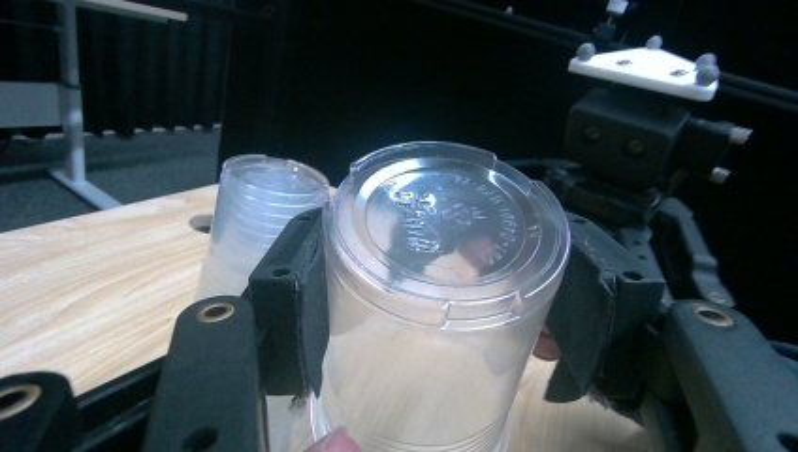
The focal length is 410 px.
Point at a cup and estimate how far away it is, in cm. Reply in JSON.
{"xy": [446, 243], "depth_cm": 7.9}
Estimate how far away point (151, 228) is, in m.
0.45
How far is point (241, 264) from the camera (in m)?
0.19
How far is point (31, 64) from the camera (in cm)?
152.5
